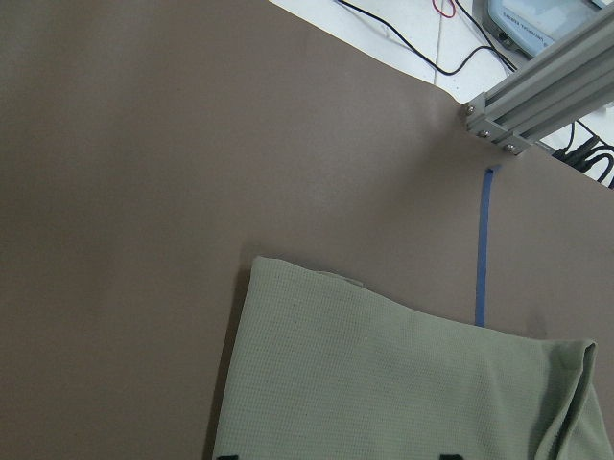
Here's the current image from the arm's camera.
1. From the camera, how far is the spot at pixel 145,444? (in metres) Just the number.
0.237
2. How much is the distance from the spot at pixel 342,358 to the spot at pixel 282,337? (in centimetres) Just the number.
4.6
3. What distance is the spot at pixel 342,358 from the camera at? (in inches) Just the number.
11.8
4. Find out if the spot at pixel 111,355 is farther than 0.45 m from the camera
No
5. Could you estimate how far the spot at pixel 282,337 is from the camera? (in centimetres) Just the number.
28.3
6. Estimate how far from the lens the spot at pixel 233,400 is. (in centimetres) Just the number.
26.1
